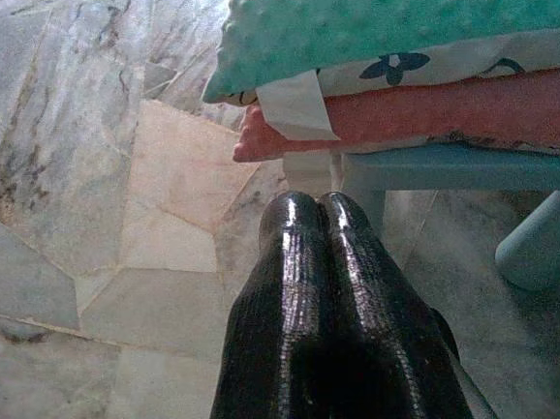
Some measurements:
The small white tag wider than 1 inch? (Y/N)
Y.
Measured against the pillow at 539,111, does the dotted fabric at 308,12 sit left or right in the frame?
Left.
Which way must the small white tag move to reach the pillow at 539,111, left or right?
Right.
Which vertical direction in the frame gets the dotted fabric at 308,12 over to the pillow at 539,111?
Down.
